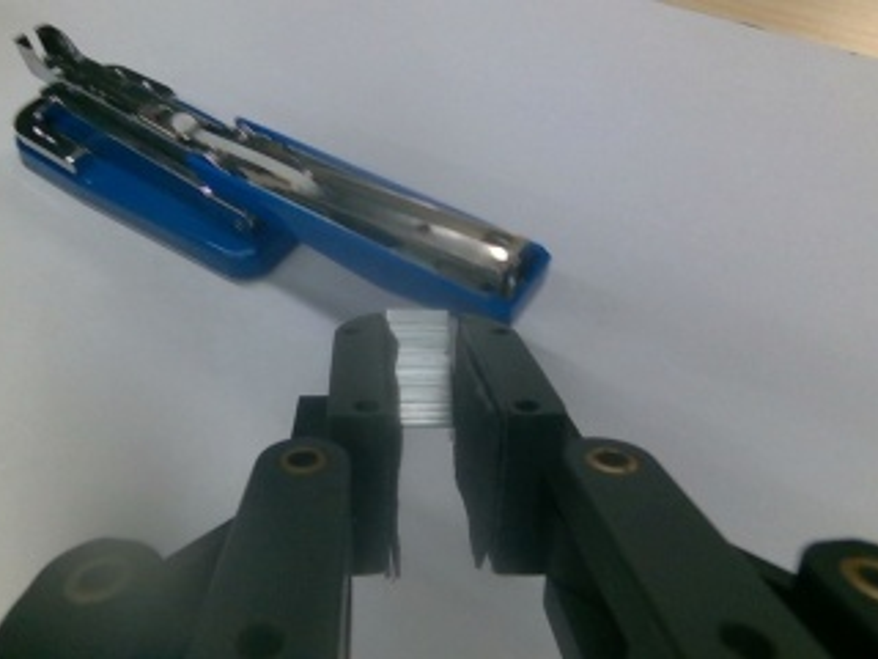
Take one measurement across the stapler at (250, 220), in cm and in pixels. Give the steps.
Actual size ≈ 4.8 cm
Edge pixels: (225, 277), (287, 139)
Size in pixels = √((287 - 225)² + (277 - 139)²) = 151 px
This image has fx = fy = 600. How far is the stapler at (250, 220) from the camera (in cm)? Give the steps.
Depth = focal length · actual size / size in pixels = 600 · 4.8 / 151 = 19.1 cm
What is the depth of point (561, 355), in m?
0.174
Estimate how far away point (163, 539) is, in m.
0.149
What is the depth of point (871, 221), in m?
0.196
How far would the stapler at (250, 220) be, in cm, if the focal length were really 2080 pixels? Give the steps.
Depth = focal length · actual size / size in pixels = 2080 · 4.8 / 151 = 66.1 cm
